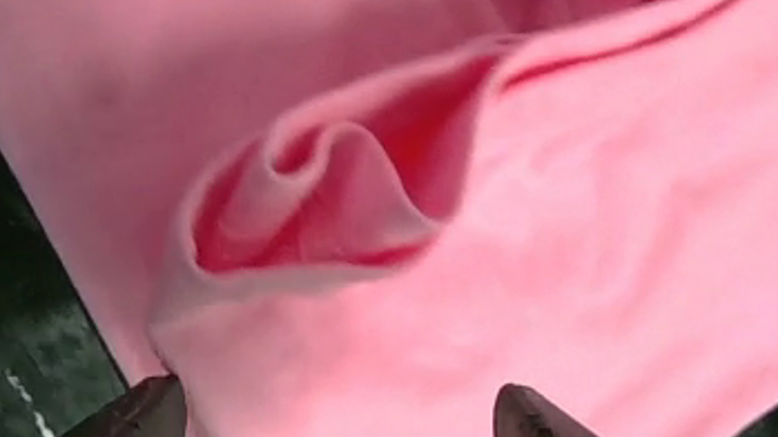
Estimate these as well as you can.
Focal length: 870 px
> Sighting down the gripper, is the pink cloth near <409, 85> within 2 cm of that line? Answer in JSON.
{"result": false}
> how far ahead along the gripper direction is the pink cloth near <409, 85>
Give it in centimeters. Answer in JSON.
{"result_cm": 4.5}
